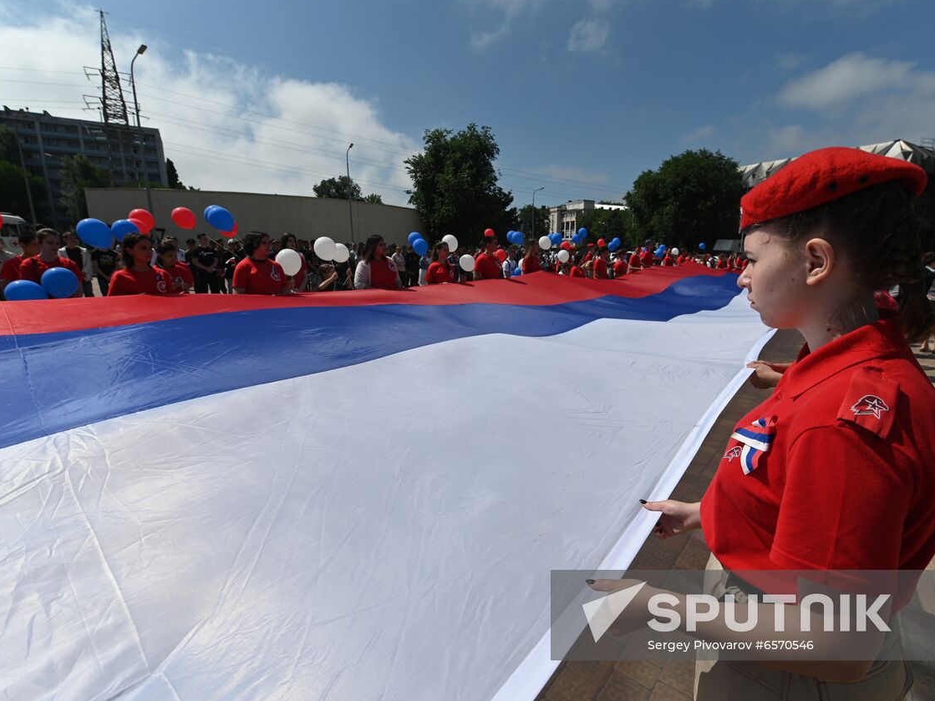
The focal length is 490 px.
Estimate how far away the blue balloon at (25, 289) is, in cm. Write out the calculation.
Edge pixels: (3, 293), (46, 291)
Actual span: about 38.8 cm
Span in pixels = sqrt((46 - 3)^2 + (293 - 291)^2) = 43 px
Distance = focal length * actual span / span in pixels = 490 * 38.8 / 43 = 442.1 cm
